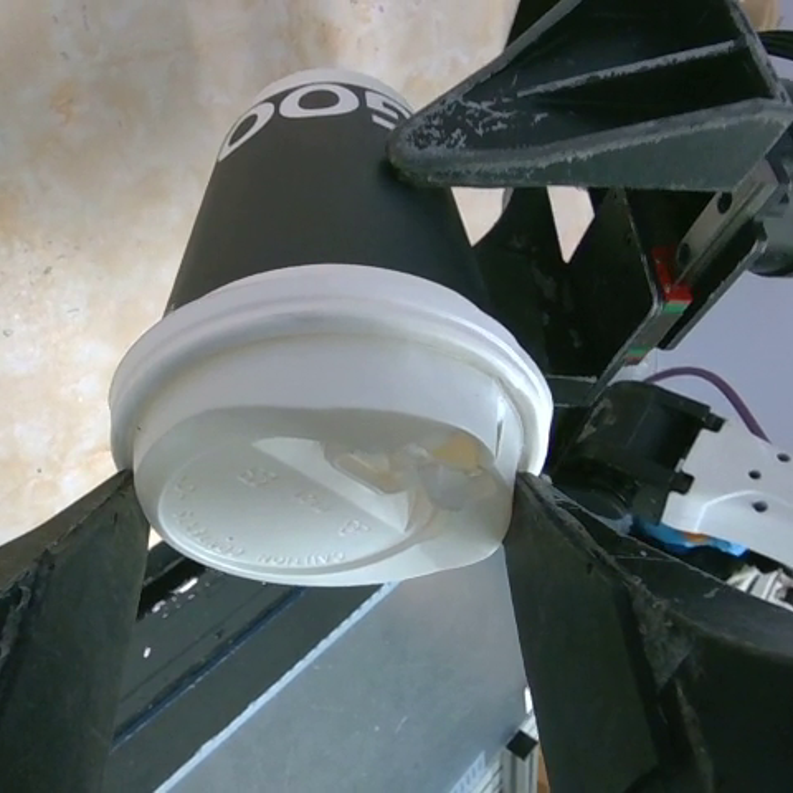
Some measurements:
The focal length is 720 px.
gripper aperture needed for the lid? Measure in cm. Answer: 8.2
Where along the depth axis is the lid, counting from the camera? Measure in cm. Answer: 11.8
